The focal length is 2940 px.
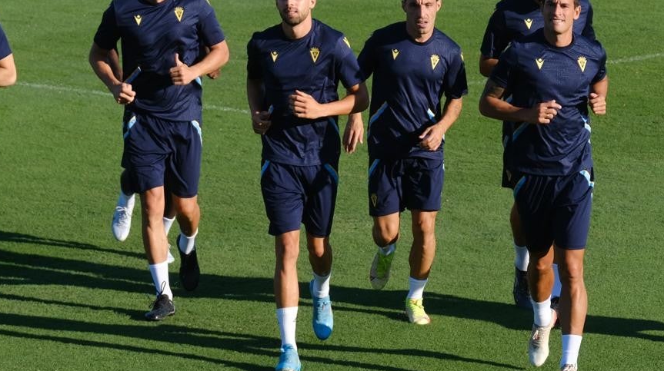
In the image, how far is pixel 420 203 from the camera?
19547 millimetres

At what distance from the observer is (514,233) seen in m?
20.6

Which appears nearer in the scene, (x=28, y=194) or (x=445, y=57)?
(x=445, y=57)

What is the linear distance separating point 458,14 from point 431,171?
21401 mm

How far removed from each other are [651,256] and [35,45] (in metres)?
15.9

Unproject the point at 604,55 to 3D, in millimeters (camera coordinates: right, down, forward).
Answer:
(1612, -770, 17429)

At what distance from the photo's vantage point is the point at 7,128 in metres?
30.0

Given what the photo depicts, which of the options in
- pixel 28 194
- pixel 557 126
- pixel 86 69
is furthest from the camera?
pixel 86 69

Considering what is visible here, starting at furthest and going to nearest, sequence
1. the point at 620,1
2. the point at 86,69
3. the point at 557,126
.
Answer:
1. the point at 620,1
2. the point at 86,69
3. the point at 557,126

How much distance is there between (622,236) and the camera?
2333cm

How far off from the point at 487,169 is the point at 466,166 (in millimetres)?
284

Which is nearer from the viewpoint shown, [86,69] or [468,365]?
[468,365]

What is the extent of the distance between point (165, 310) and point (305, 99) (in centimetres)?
306

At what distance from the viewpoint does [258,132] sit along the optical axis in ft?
58.6

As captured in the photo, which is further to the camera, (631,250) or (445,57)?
(631,250)

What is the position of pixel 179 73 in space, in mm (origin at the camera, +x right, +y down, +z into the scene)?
(-1008, -743, 19423)

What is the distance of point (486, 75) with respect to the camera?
20.1 meters

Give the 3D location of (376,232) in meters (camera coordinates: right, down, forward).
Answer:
(0.30, 0.32, 20.06)

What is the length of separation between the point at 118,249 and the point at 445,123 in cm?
509

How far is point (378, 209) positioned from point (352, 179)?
7020mm

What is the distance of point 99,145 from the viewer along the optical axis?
28.9m

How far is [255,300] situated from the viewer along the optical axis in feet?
68.2

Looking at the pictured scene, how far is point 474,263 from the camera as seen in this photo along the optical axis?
22337 millimetres
